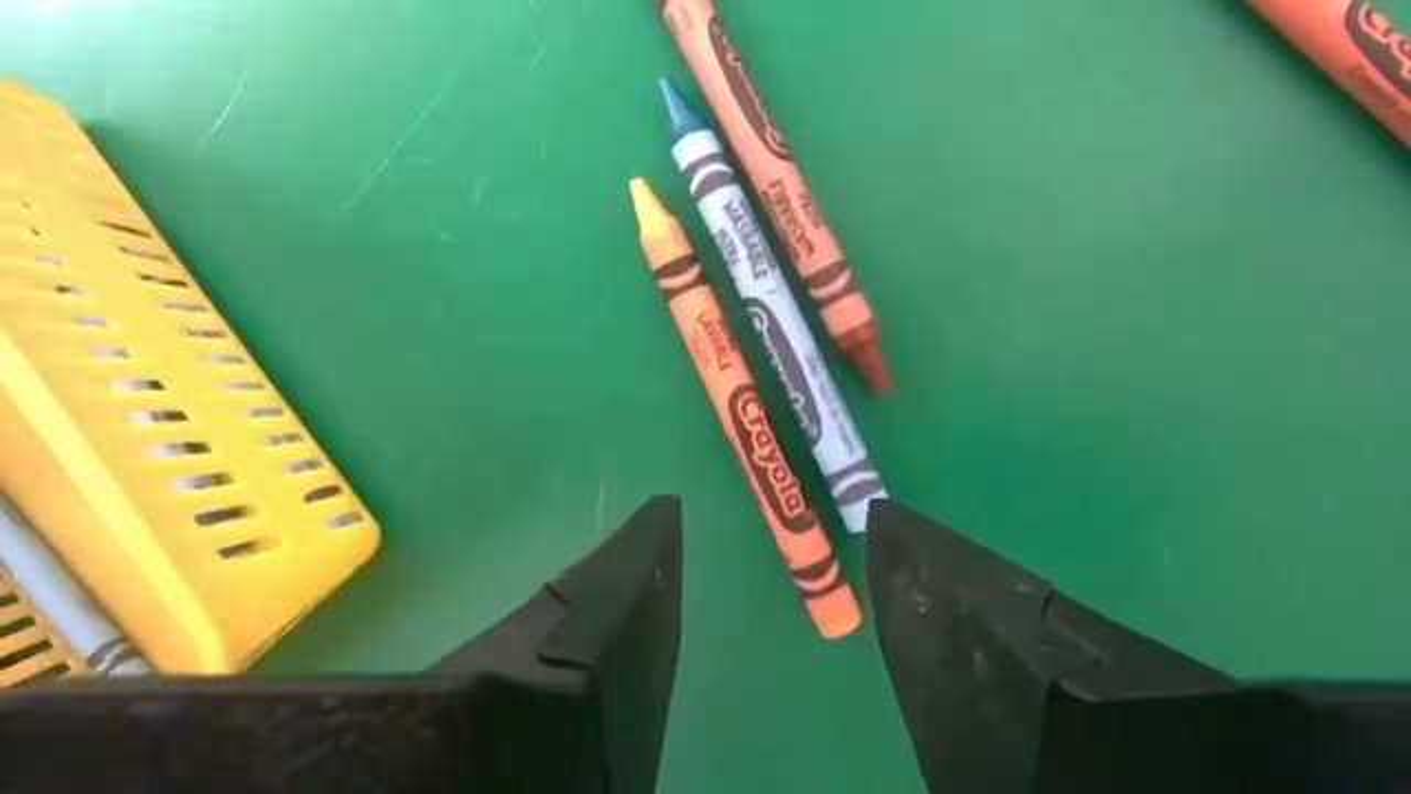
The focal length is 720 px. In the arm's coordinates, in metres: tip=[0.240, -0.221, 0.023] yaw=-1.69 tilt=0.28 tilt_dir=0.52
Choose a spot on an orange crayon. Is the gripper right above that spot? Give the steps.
Orange crayon: at (746, 420)
Going straight down, the gripper lands at: (787, 494)
Error right in the picture ≈ -0.008 m
Error up in the picture ≈ 0.013 m
Picture right, in the arm's axes = (cos(yaw), sin(yaw)) = (cos(-1.69), sin(-1.69)) = (-0.119, -0.993)
Picture up, in the arm's axes = (-sin(yaw), cos(yaw)) = (0.993, -0.119)
Move = error right * picture right + error up * picture up = -0.008 * (-0.119, -0.993) + 0.013 * (0.993, -0.119) = (0.014, 0.006) m
Target = tip + move = (0.240, -0.221) + (0.014, 0.006) = (0.254, -0.215) m
Length of the move = sqrt(0.014^2 + 0.006^2) = 0.015 m
Lined up (within 0.02 m)? 0.015 < 0.02, so yes
